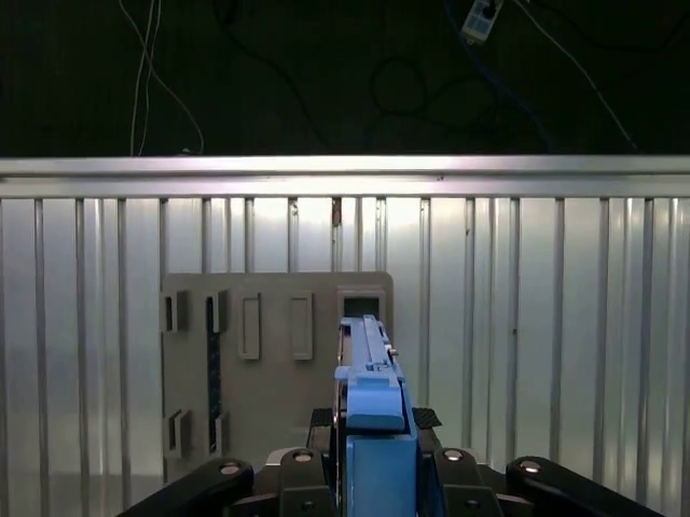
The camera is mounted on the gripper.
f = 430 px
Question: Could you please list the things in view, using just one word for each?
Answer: Gripper, panel, surface, cables

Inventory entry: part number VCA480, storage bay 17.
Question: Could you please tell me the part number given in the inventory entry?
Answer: Part number VCA480

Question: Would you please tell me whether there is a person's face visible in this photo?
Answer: No, there is no face visible in the photo.

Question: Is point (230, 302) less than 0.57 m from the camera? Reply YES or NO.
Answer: YES.

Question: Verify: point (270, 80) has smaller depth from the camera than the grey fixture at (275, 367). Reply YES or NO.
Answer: NO.

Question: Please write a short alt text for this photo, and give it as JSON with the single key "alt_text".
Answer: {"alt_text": "A blue and black gripper over a grey slotted panel on a ribbed metal surface, with cables in the dark area beyond"}

